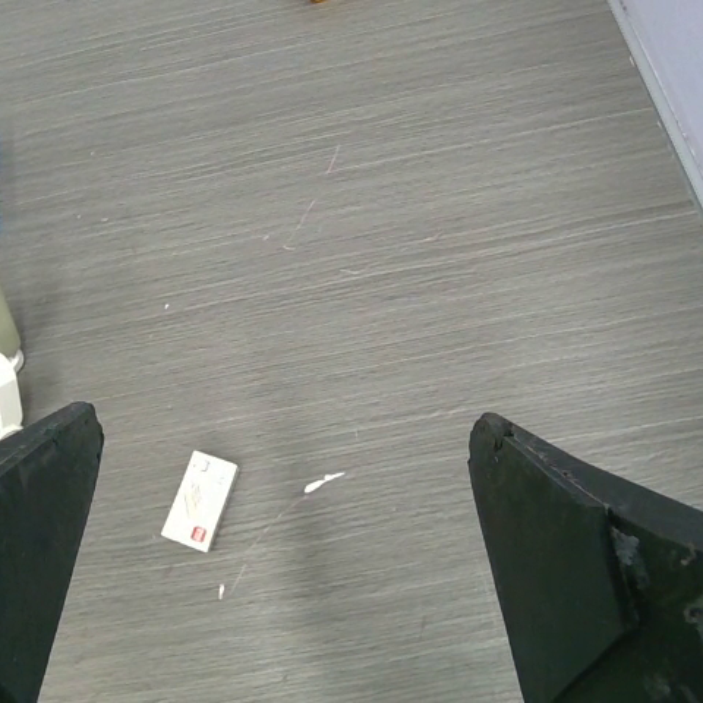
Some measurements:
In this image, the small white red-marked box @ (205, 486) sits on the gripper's left.
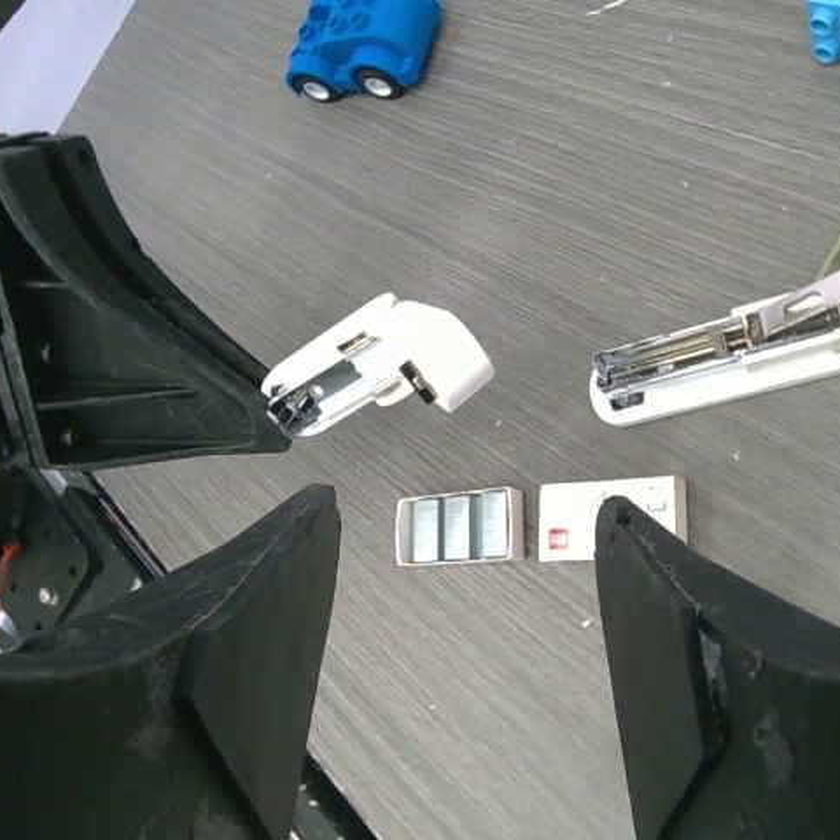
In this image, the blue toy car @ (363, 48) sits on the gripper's left.
